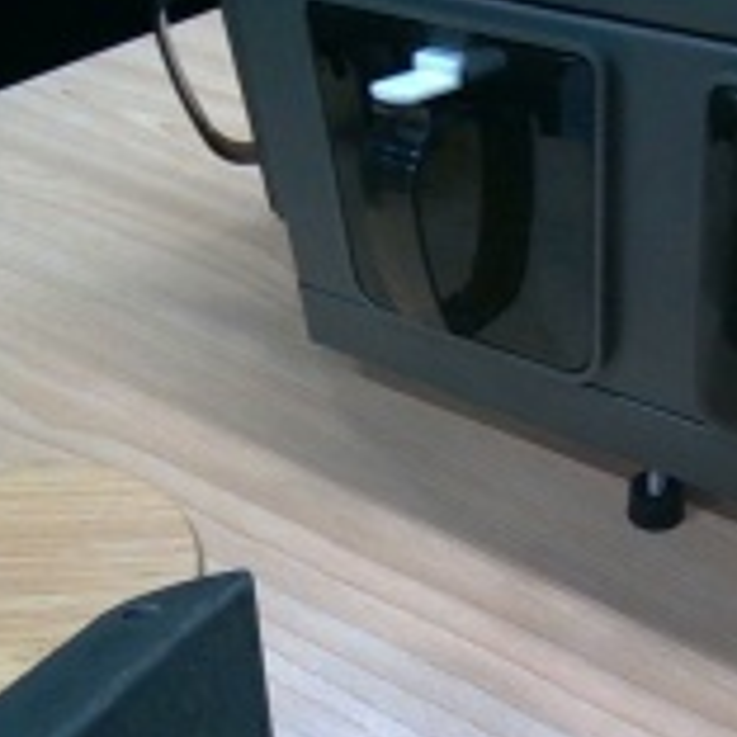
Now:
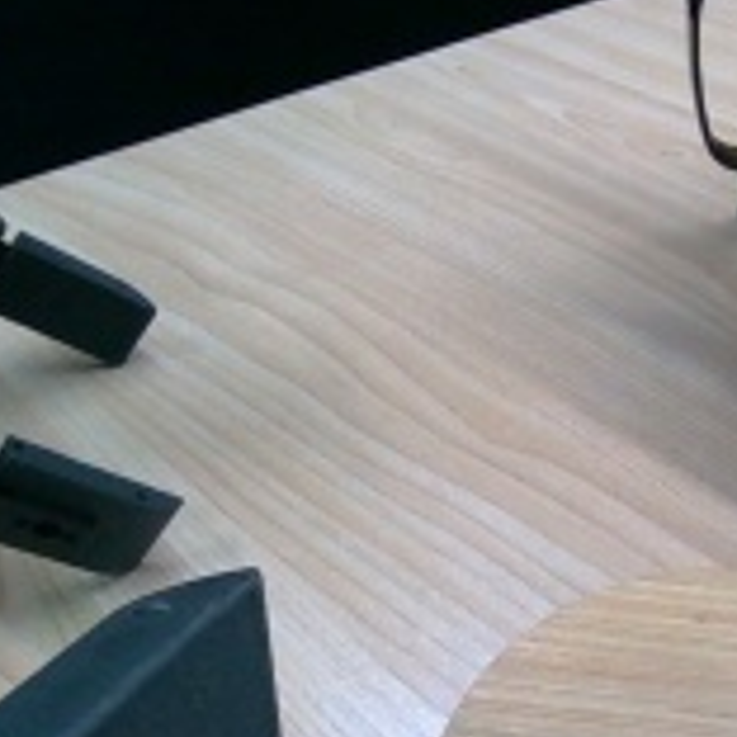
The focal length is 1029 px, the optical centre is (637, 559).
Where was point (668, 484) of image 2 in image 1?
[203, 438]
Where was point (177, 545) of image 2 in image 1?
out of view
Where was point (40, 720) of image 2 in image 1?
on the gripper
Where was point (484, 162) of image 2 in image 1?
[75, 179]
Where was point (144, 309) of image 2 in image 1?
out of view
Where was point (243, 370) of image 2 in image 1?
out of view
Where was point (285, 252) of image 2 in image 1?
out of view
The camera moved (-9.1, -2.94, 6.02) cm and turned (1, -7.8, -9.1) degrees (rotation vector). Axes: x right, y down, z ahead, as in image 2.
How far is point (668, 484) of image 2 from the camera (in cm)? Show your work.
Same point in image 1: (203, 438)
Lens distortion: small
With the camera's turn undone = (203, 438) rotated by (-1, 7.8, 9.1) degrees = (382, 408)
Shift in x = 382 − 668 = -286 px
Pixels from centre = 382 − 637 = -255 px
Depth = (focal length × move right − pixels from centre × move ahead) ÷ shift = (1029 × (-9.1) − (-255) × 6.02) ÷ (-286) = (-9363.9 − (-1535.1)) ÷ (-286) = -7828.8 ÷ (-286) = 27.4 cm
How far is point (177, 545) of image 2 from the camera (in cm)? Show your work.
Same point in image 1: out of view, so can't triangulate
Estimated depth ≈ 25.6 cm
